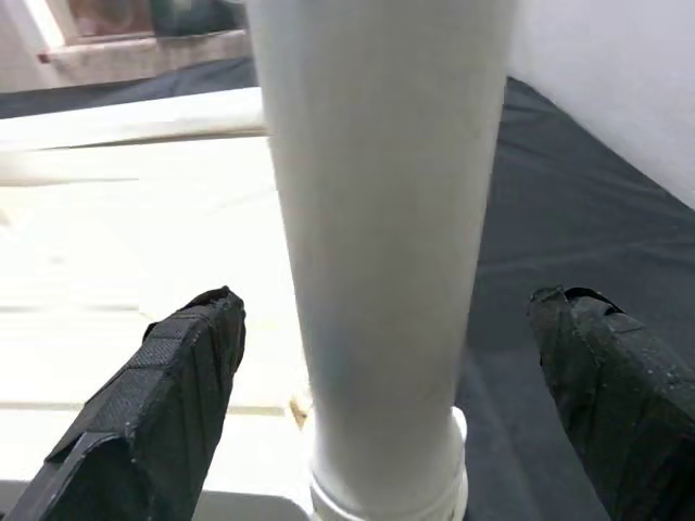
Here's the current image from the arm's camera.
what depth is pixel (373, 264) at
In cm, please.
About 7.3 cm.

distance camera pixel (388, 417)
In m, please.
About 0.096 m.

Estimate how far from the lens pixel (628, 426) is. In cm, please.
About 7.0 cm.

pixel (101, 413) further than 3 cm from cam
Yes.

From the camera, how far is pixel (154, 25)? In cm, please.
About 93.3 cm.

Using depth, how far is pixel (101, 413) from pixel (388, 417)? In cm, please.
About 5.6 cm.

